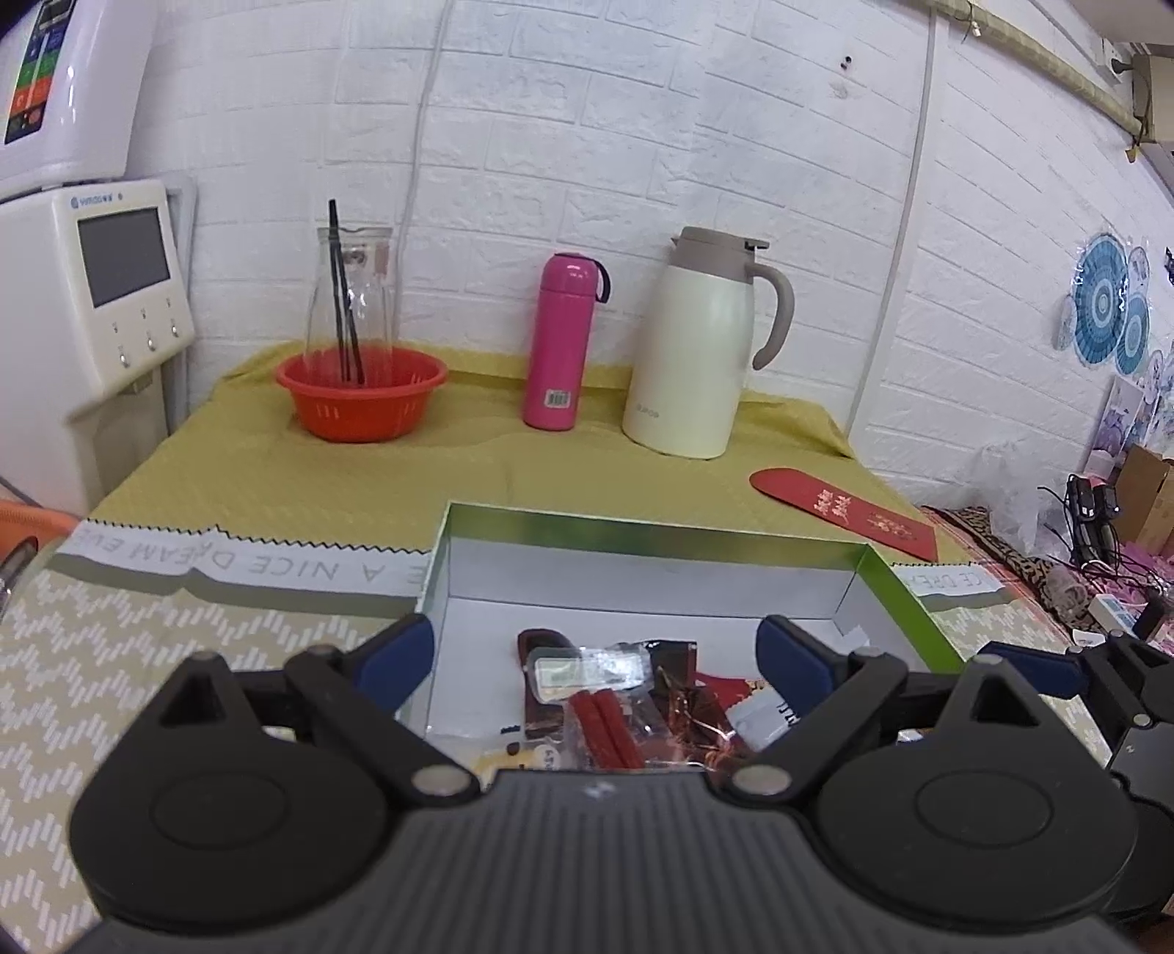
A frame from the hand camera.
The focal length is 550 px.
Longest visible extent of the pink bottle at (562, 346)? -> 20 cm
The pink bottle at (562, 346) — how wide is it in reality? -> 6 cm
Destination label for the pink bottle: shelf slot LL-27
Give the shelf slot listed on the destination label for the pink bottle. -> LL-27
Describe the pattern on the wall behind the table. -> White brick pattern
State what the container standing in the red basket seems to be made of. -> It seems to be made of clear glass.
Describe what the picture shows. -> A two-fingered gripper is in front of an open box of small packaged items on a cloth-covered table, with a pink bottle, a cream jug, a red basket holding a glass container, and a red envelope behind it.
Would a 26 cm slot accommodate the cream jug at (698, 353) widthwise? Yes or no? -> yes
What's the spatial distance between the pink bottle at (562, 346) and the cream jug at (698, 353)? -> 15 cm
